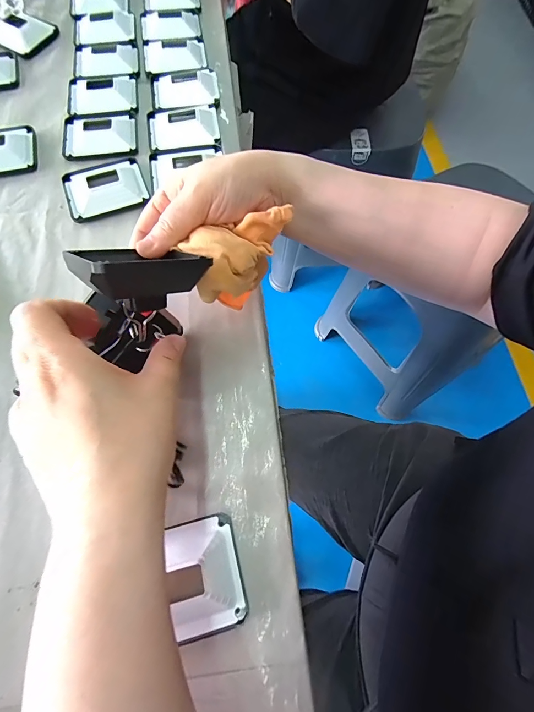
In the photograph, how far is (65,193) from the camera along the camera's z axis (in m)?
0.361

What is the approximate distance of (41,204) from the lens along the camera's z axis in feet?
1.178

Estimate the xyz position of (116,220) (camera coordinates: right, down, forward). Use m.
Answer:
(-0.152, -0.137, 0.351)

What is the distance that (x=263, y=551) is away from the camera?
0.794ft

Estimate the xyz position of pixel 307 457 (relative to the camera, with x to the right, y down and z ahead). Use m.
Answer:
(0.053, 0.134, 0.457)

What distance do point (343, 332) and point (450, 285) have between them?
0.714m

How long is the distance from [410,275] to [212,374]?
18.3cm

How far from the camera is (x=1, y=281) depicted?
320 mm

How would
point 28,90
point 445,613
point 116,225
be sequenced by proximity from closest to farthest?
point 445,613, point 116,225, point 28,90

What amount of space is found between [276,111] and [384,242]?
0.632 metres

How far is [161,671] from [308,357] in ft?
3.308

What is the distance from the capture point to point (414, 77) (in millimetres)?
1288

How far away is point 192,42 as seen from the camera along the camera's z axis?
45.6 cm

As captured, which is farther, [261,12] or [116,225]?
[261,12]

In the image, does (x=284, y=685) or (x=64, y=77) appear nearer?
(x=284, y=685)

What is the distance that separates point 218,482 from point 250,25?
3.008 feet

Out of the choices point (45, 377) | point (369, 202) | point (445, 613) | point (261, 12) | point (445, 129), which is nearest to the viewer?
point (45, 377)

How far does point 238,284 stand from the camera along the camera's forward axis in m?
0.226

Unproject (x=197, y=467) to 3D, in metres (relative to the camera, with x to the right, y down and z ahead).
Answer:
(-0.053, 0.086, 0.265)

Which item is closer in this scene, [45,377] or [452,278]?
[45,377]

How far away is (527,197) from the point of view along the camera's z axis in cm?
76.1

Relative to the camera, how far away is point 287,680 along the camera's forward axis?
0.705 ft

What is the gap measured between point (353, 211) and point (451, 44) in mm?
1618
